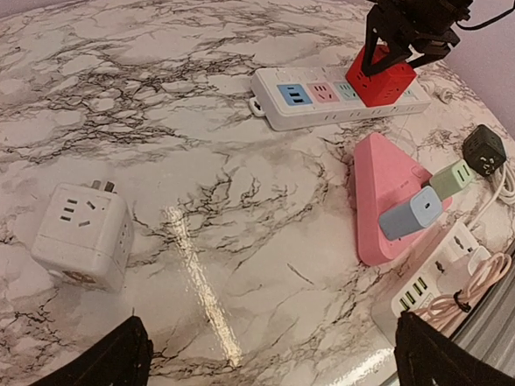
Moving the white plug seen at column 83, row 241 over to the pink triangular socket block seen at column 389, row 176 requires a horizontal shift in the frame to the right.
Along the image's vertical axis, the pink triangular socket block seen at column 389, row 176 is displaced from the white plug seen at column 83, row 241 in this direction: up.
Pushing the white plug seen at column 83, row 241 to the pink triangular socket block seen at column 389, row 176 moves it, in depth from the camera, farther
